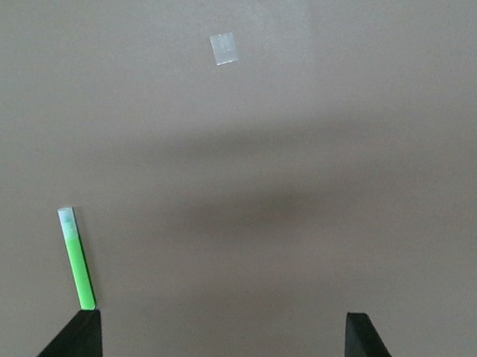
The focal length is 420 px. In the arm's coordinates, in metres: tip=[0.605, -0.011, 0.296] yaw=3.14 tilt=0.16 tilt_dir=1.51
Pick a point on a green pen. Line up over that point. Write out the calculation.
Green pen: pixel (75, 253)
Where the gripper would land: (243, 153)
Gap right in the image ≈ -0.199 m
Gap up in the image ≈ -0.115 m
Image right, in the arm's axes = (cos(yaw), sin(yaw)) = (cos(3.14), sin(3.14)) = (-1.000, 0.002)
Image up, in the arm's axes = (-sin(yaw), cos(yaw)) = (-0.002, -1.000)
Move = gap right × image right + gap up × image up = -0.199 × (-1.000, 0.002) + (-0.115) × (-0.002, -1.000) = (0.199, 0.115) m
Goal = tip + move = (0.605, -0.011) + (0.199, 0.115) = (0.804, 0.104) m
Length of the move = √(0.199² + 0.115²) = 0.230 m
Lined up already (within 0.02 m)? 0.230 ≥ 0.02, so no
